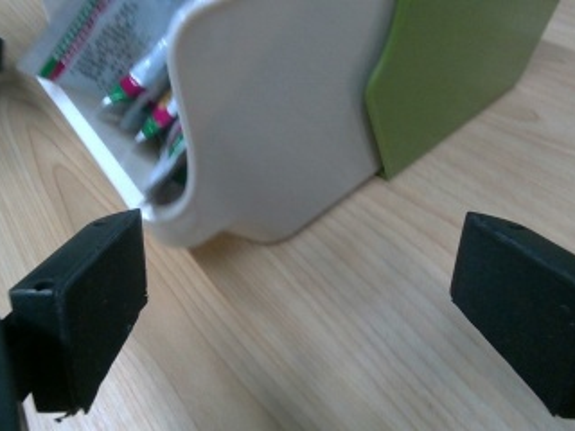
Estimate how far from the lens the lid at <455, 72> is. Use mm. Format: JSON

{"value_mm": 173}

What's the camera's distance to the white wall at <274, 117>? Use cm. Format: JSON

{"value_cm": 11.8}

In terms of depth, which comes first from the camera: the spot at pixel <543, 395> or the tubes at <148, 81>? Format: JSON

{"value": "spot at pixel <543, 395>"}

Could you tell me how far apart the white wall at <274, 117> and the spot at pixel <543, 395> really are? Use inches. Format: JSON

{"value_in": 3.6}

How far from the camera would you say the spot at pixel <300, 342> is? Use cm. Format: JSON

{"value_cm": 14.9}

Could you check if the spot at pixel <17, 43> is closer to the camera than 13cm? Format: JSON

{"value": false}

